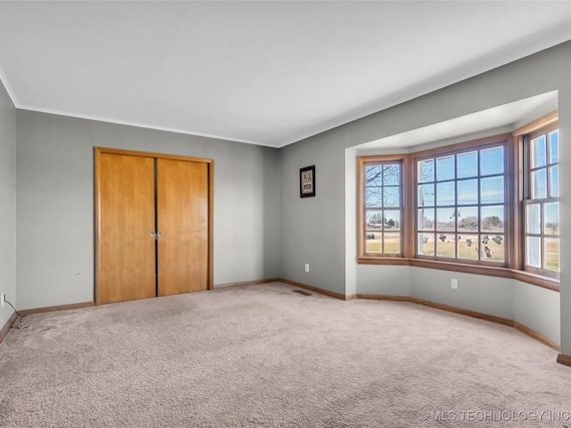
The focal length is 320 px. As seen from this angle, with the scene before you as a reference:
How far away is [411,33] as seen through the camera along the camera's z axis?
2.36 m

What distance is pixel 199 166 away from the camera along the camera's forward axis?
5.10 meters

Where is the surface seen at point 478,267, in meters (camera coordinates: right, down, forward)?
(2.16, 0.60, 3.65)

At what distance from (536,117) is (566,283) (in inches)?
60.9

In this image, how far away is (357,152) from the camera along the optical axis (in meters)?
4.65

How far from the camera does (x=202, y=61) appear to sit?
2.74 metres

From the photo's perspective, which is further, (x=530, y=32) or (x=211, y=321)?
(x=211, y=321)

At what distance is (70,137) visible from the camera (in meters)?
4.07

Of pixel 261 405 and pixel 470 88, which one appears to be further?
pixel 470 88

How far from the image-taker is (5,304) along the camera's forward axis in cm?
321

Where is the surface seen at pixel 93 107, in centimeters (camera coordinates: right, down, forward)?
(-230, -127, 384)

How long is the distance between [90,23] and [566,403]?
390 cm

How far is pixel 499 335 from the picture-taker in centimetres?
309

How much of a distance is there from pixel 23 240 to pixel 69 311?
1000 millimetres

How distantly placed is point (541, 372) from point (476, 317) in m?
1.31

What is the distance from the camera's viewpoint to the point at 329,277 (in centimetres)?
476

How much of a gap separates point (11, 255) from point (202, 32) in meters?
3.19

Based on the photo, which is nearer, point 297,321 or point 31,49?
point 31,49

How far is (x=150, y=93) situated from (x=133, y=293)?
8.88 feet

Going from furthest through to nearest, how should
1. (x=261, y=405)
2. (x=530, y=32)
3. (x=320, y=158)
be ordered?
1. (x=320, y=158)
2. (x=530, y=32)
3. (x=261, y=405)

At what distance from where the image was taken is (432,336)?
3.07m

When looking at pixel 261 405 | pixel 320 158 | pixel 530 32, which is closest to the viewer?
pixel 261 405

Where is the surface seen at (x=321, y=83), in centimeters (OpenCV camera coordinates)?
(36, -130, 321)
